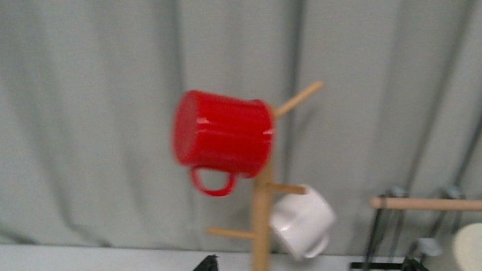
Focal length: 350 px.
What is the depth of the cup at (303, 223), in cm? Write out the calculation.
Real span ≈ 7.0 cm
Edge pixels: (278, 240), (329, 206)
Apparent span = √((329 − 278)² + (240 − 206)²) = 61 px
Distance = focal length × real span / apparent span = 350 × 7.0 / 61 = 40.2 cm
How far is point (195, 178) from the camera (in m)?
0.31
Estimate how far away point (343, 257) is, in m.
0.57
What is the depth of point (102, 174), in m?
0.45
